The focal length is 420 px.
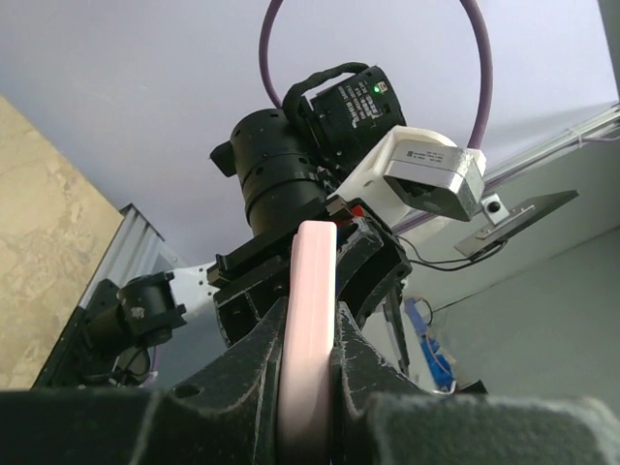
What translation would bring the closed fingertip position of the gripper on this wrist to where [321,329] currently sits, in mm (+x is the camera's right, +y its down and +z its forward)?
(2, -2, -48)

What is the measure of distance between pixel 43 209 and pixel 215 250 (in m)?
0.338

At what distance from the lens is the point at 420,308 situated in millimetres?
3123

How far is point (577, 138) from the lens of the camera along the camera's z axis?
2.505ft

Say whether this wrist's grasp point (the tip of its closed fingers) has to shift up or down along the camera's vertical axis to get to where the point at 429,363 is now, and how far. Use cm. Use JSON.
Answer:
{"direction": "down", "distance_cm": 86.1}

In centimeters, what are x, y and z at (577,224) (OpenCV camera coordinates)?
(196.7, -6.0, 292.4)

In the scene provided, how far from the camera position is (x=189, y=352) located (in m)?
0.777

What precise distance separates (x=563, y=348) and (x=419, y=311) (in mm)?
981

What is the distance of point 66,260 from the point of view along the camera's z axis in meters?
0.626

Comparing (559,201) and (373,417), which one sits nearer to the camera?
(373,417)

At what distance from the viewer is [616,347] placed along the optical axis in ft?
8.137

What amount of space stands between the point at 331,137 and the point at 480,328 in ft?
10.113

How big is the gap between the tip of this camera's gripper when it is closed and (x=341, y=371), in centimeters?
6.6

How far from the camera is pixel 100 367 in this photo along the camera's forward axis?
0.576 m

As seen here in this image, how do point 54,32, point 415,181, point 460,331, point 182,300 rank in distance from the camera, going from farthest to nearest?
point 460,331 > point 54,32 > point 182,300 > point 415,181

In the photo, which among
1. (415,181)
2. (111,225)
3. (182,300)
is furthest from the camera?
(111,225)

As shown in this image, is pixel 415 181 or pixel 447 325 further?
pixel 447 325

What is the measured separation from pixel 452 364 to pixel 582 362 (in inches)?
31.88

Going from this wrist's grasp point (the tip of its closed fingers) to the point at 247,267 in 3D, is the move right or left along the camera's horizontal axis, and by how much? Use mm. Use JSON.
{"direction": "left", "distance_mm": 35}

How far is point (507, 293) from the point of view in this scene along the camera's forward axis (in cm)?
311.5

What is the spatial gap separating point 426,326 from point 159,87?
2.688 meters

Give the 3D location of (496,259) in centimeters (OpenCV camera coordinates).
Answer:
(140.3, 20.0, 304.0)

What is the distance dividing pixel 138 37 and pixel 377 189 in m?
0.602

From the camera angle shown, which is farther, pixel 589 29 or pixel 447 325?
pixel 447 325

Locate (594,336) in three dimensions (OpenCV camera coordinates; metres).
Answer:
(1.857, 0.680, 2.582)

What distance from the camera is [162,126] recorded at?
0.742 meters

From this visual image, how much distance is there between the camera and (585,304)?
9.077 feet
